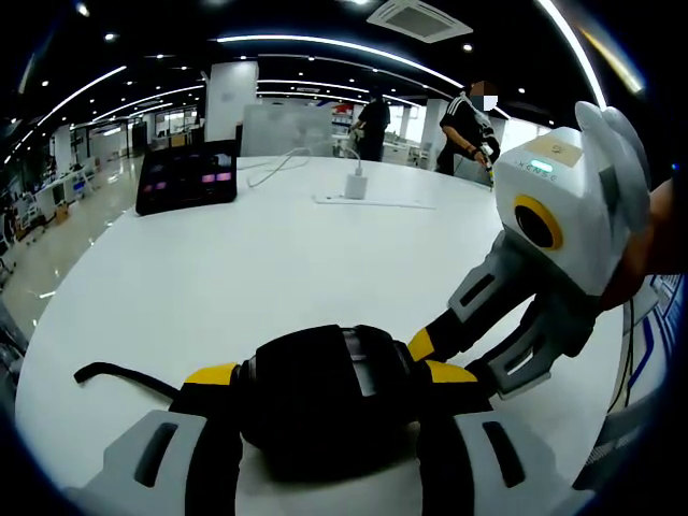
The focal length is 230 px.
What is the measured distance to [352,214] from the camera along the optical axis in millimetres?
421

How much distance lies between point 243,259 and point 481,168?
5.070 feet

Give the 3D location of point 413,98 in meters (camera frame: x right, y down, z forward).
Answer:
(2.059, -4.487, 4.782)

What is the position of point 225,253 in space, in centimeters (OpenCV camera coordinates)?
(-14.5, -1.2, 26.8)

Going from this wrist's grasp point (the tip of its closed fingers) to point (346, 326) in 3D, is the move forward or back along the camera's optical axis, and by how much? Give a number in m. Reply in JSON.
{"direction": "forward", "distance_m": 0.085}

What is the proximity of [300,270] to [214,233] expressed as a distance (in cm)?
15.9

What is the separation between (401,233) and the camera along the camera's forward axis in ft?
1.24

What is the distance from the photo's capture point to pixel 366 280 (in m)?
0.26

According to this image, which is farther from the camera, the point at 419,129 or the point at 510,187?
the point at 419,129

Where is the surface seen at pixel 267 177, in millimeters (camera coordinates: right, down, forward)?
(-200, -239, 590)

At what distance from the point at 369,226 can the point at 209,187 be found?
0.32 m

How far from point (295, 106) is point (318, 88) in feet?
18.17

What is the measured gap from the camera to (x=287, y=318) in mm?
198

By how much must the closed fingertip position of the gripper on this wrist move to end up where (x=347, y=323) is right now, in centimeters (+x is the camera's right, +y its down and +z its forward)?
(0.5, -0.3, 8.9)

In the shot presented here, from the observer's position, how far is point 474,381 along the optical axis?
7.4 cm

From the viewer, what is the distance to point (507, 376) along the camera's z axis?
0.08m

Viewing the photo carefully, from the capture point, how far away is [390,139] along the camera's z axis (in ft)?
15.34

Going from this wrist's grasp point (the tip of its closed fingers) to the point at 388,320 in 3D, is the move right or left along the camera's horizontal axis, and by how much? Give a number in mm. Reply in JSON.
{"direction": "right", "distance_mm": 45}

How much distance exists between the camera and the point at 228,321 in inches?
7.20

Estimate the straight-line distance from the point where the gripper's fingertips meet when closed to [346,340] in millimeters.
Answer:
42

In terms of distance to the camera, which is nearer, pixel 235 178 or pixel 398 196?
pixel 235 178

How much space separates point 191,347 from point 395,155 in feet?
12.65

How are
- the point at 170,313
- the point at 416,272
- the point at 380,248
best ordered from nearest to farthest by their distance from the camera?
the point at 170,313 → the point at 416,272 → the point at 380,248

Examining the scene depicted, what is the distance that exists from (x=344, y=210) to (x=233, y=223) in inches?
8.27

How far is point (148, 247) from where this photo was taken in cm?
25.4

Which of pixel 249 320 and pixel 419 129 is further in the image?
pixel 419 129

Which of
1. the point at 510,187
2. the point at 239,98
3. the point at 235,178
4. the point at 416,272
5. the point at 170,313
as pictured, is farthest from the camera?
the point at 239,98
